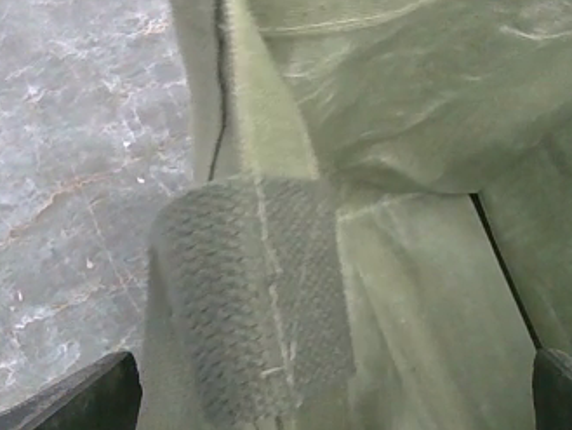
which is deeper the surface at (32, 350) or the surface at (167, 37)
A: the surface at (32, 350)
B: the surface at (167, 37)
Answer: B
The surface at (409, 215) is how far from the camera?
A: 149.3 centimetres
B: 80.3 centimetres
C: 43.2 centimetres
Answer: C
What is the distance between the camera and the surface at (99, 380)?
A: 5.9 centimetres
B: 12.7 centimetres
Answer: B
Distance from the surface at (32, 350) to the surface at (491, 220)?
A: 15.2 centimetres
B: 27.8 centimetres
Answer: B
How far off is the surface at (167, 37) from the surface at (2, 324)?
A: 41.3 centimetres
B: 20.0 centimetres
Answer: B
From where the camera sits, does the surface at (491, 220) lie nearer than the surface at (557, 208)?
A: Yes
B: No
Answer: B
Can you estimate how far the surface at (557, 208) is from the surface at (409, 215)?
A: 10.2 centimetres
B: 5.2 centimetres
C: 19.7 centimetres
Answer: A
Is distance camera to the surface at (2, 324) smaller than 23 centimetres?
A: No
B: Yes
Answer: A
